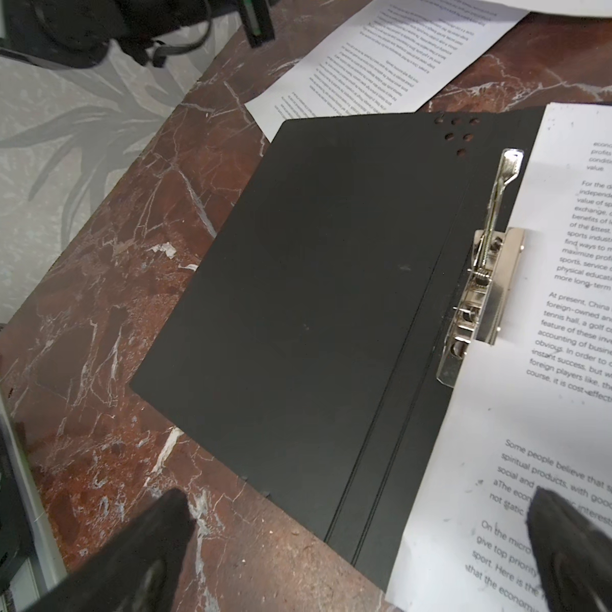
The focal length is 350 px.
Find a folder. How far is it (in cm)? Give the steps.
Position in the image: (349, 283)
Edges: (256, 488), (420, 113)
Apparent size = sqrt((420 - 256)^2 + (488 - 113)^2) = 409 px
Actual size ≈ 30.6 cm
Depth = focal length * actual size / apparent size = 350 * 30.6 / 409 = 26.2 cm
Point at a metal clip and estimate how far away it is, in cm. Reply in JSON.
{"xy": [475, 324], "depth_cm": 20.3}
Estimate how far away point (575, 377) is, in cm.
17.7
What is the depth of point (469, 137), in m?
0.272
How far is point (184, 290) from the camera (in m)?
0.340
